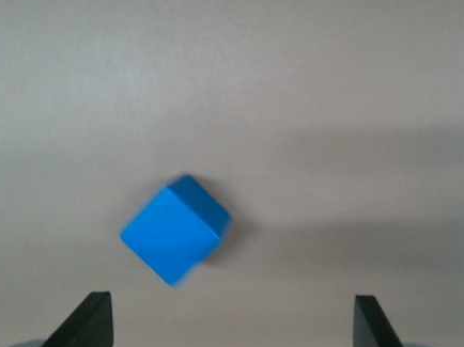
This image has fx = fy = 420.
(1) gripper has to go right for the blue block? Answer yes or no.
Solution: No
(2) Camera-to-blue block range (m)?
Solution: 0.265 m
